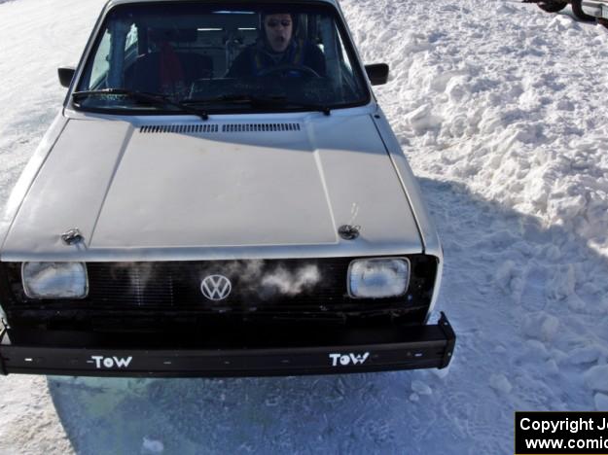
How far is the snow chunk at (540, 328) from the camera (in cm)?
308.2
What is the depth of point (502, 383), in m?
2.723
